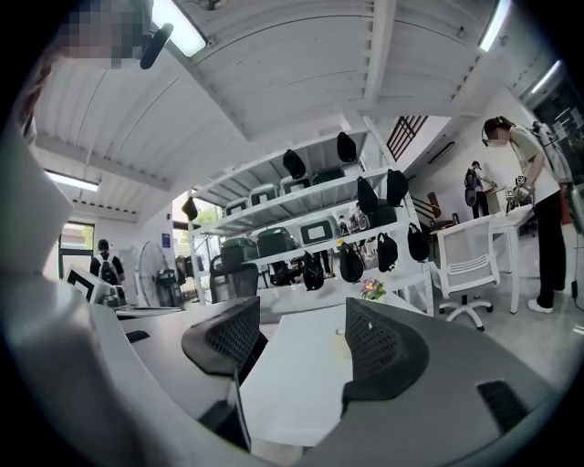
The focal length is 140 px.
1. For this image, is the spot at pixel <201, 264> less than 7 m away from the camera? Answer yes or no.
yes
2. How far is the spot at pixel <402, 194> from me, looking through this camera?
I'd estimate 0.79 m.
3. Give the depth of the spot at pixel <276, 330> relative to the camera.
Maybe 0.60 m.
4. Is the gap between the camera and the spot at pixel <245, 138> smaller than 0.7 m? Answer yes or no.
no
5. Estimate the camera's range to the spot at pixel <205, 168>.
Roughly 2.06 m.
